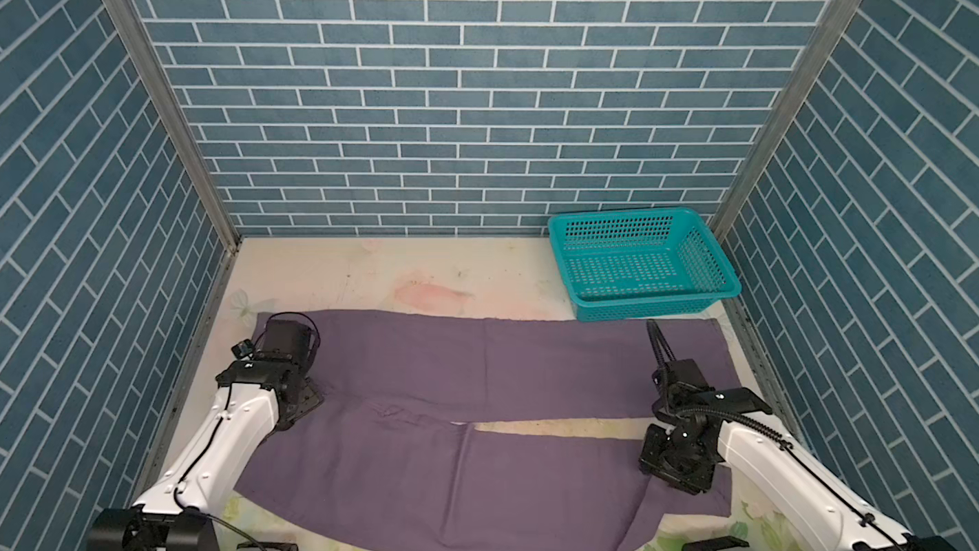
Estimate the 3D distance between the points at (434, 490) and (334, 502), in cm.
16.7
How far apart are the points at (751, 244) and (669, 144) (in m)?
0.297
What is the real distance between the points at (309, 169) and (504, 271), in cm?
49.2
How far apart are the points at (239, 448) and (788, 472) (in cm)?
55.6
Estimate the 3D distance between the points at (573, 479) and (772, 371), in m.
0.519
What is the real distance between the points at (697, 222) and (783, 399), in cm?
40.6
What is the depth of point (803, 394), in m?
0.971
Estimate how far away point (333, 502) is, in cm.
84.2
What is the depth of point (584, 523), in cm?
81.4
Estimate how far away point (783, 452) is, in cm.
52.9
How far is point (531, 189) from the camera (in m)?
1.164
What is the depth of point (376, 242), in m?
1.241
